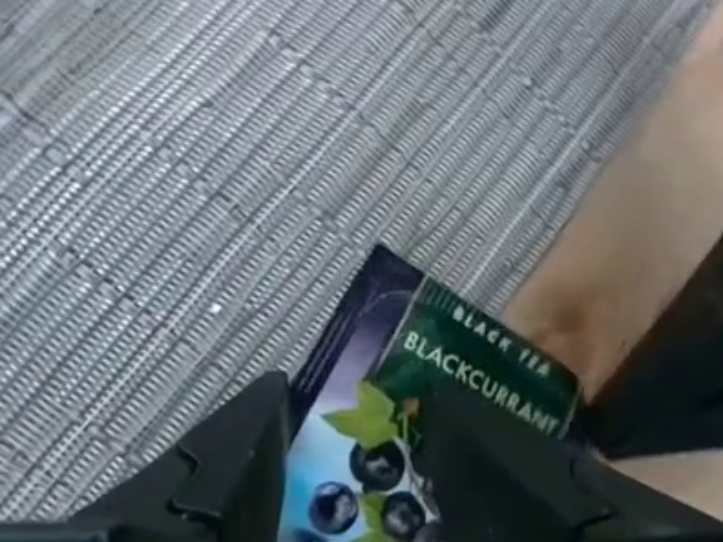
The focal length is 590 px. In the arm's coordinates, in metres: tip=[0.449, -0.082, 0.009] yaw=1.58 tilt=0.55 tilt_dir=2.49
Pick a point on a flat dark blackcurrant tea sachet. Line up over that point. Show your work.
Flat dark blackcurrant tea sachet: at (402, 471)
Where the gripper would land: (366, 406)
Gap right in the picture ≈ 0.005 m
Gap up in the picture ≈ -0.011 m
Picture right, in the arm's axes = (cos(yaw), sin(yaw)) = (cos(1.58), sin(1.58)) = (-0.009, 1.000)
Picture up, in the arm's axes = (-sin(yaw), cos(yaw)) = (-1.000, -0.009)
Move = gap right × picture right + gap up × picture up = 0.005 × (-0.009, 1.000) + (-0.011) × (-1.000, -0.009) = (0.011, 0.005) m
New position = tip + move = (0.449, -0.082) + (0.011, 0.005) = (0.460, -0.077) m
Distance to move = √(0.011² + 0.005²) = 0.012 m
Already lined up (within 0.02 m)? 0.012 < 0.02, so yes
